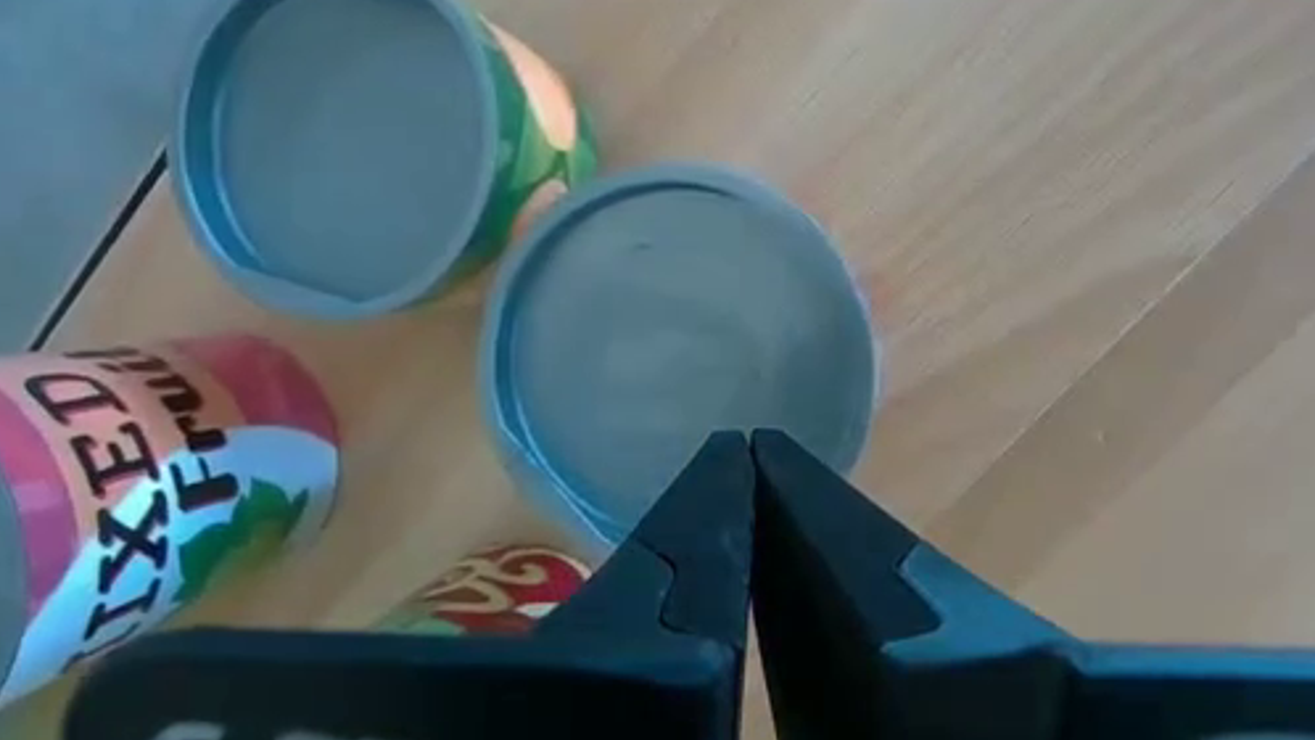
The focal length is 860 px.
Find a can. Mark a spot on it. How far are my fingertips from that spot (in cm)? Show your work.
Where the fingertips would meet: pixel (741, 467), depth ≈ 11.0 cm
Can: pixel (381, 138), depth ≈ 15.2 cm
Forward = object depth - fingertip depth = 15.2 - 11.0 = 4.2 cm
Right of the fingertips ≈ -6.0 cm
Down from the fingertips ≈ -5.1 cm
Distance = √(forward² + right² + down²) = √(4.2² + (-6.0)² + (-5.1)²) = 8.9 cm
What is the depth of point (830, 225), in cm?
18.6
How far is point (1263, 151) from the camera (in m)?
0.165
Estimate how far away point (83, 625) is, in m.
0.149
